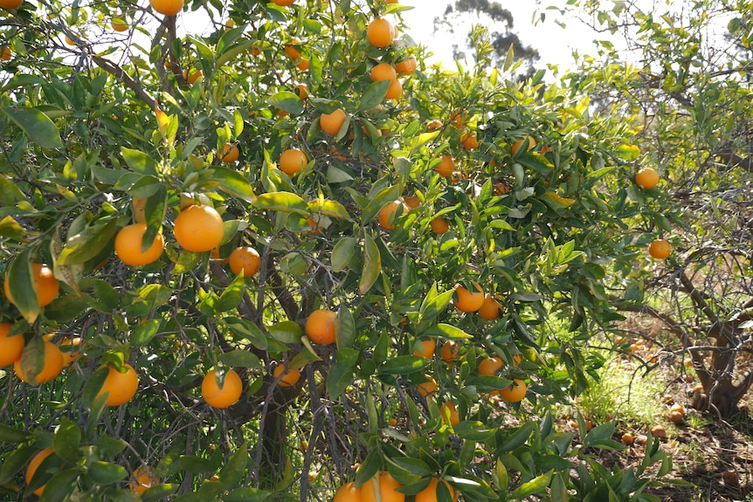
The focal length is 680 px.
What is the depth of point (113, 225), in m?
0.947
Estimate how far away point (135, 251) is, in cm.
91.4
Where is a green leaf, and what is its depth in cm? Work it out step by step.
Position in the image: (369, 264)
Endpoints: (364, 294), (372, 237)
Span in pixels = sqrt((372 - 364)^2 + (294 - 237)^2) = 58 px
Physical span: about 9.0 cm
Distance from the camera = focal length * physical span / span in pixels = 680 * 9.0 / 58 = 105.5 cm
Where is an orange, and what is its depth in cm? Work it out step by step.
Position in the image: (36, 466)
Endpoints: (34, 494), (44, 448)
Span in pixels = sqrt((44 - 34)^2 + (494 - 448)^2) = 47 px
Physical span: about 7.0 cm
Distance from the camera = focal length * physical span / span in pixels = 680 * 7.0 / 47 = 101.3 cm
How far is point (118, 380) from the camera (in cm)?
100.8
